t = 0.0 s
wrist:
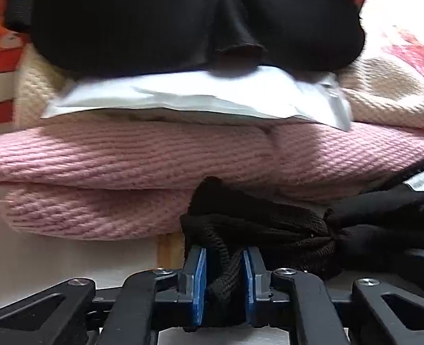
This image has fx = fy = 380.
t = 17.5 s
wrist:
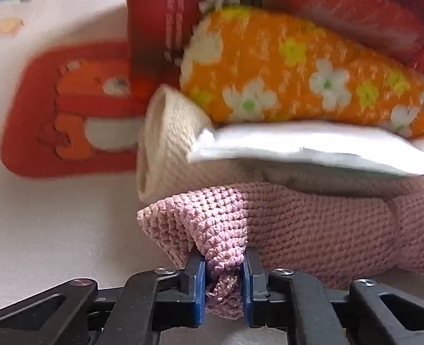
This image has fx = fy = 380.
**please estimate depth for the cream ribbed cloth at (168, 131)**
about 17.6 centimeters

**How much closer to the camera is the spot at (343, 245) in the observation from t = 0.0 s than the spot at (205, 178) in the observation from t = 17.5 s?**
2.5 centimeters

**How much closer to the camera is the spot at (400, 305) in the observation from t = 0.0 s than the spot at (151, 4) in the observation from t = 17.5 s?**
13.1 centimeters

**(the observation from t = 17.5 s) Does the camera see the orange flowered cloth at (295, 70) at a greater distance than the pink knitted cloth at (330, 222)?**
yes

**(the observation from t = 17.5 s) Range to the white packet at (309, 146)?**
about 17.0 centimeters

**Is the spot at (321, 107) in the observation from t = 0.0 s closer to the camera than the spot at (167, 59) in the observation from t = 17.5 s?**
yes

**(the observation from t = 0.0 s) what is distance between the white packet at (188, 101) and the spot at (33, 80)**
about 7.6 centimeters

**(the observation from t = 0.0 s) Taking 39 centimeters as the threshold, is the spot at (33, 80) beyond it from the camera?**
no

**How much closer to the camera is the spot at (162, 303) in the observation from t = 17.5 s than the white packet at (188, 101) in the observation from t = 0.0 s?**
6.2 centimeters

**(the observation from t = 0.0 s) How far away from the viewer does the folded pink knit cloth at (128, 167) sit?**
about 15.2 centimeters

